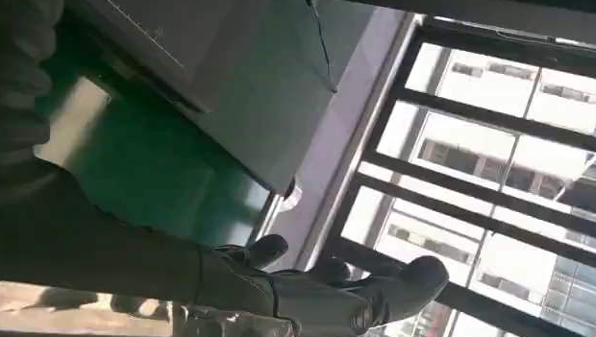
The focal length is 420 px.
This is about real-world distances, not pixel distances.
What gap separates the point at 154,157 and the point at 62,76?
0.13 m

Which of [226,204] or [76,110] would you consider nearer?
[76,110]

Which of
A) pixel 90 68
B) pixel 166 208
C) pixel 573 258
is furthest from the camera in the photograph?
pixel 573 258

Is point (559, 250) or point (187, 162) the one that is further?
point (559, 250)

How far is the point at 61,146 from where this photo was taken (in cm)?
35.5

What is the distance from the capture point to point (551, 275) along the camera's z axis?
2425 millimetres

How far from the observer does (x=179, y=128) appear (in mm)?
468

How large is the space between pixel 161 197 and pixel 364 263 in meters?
2.55

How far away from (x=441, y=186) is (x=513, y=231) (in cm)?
56.0

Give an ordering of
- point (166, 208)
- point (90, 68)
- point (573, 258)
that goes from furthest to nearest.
point (573, 258)
point (166, 208)
point (90, 68)

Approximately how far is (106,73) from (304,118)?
35.5 centimetres

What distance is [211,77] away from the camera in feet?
1.37

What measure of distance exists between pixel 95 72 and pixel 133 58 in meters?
0.04

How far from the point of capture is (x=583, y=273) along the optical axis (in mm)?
2353

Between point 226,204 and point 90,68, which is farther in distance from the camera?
point 226,204

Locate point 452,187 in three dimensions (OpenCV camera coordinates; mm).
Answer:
(1092, 136, 2857)

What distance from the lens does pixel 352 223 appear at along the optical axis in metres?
3.06

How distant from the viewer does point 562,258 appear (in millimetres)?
2423

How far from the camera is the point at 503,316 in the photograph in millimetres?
2406

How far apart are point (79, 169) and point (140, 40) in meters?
0.13

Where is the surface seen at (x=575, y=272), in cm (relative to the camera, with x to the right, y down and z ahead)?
(167.9, 63.2, 237.4)

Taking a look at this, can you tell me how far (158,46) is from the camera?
0.35 m

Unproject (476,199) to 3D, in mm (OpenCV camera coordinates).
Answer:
(1230, 213, 2771)
